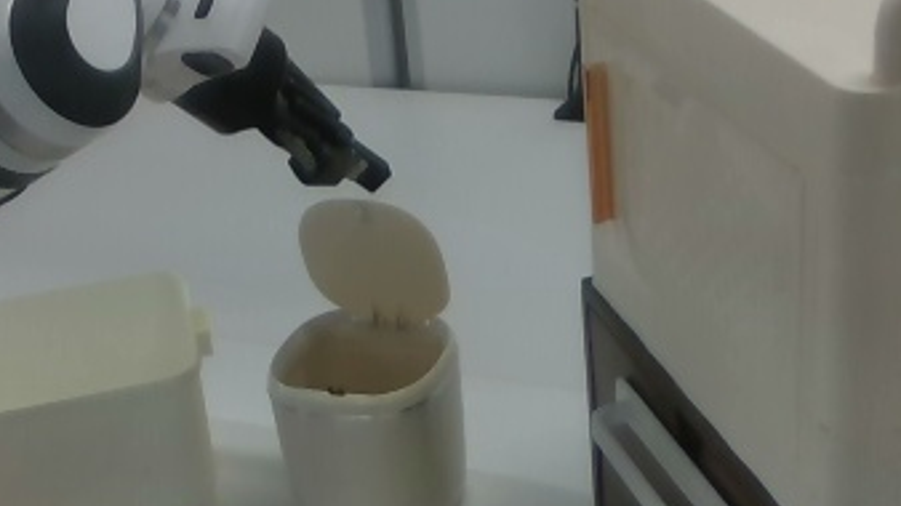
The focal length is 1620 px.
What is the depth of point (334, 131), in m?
1.090
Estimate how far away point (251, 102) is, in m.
1.032
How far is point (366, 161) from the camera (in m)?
1.123
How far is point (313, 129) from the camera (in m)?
1.071
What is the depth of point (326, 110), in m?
1.102
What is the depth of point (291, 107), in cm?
106.3
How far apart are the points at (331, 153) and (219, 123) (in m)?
0.075
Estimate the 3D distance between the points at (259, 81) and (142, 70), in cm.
7.9
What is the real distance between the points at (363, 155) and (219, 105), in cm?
13.2
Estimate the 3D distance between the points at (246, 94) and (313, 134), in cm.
6.3
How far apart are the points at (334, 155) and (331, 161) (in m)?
0.004
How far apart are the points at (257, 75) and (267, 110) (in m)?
0.025
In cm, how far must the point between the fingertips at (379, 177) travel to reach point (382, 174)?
1.8
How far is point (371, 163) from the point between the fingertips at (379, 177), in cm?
2.1
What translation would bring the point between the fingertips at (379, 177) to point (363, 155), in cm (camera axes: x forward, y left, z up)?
-2.5, 1.2, 1.1
